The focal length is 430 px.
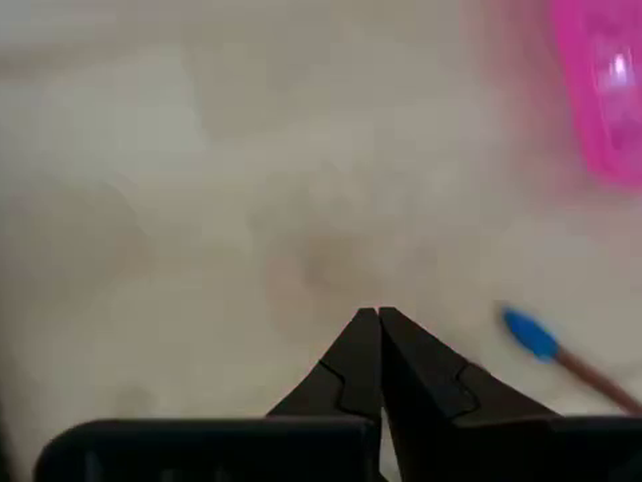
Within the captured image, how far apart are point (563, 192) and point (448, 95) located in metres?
0.069

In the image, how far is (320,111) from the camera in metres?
0.191

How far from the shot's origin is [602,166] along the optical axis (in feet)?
0.634

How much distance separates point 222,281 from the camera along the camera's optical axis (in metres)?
0.194

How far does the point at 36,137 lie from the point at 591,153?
0.806 ft

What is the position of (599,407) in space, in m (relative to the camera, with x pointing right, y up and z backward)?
(0.133, -0.079, -0.200)

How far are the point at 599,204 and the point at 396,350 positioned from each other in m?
0.164

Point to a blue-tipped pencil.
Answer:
[558, 354]

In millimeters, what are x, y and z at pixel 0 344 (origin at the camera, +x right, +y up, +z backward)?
(-142, -46, -194)

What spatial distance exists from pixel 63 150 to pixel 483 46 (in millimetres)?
190

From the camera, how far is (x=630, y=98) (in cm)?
19.1

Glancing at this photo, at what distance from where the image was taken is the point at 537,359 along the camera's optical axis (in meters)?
0.198

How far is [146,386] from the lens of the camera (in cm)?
19.6

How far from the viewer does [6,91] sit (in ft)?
0.617

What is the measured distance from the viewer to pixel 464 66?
19.0 centimetres
